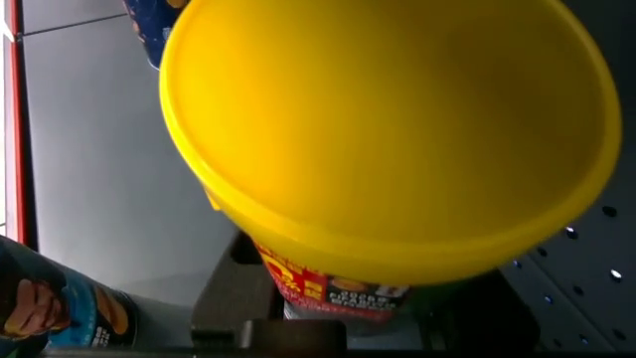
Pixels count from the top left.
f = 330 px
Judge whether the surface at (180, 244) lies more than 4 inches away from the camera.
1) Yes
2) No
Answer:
1
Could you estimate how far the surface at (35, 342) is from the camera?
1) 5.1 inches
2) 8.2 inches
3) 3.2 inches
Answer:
1
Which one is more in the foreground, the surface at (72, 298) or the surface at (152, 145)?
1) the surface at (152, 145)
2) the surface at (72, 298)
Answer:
2
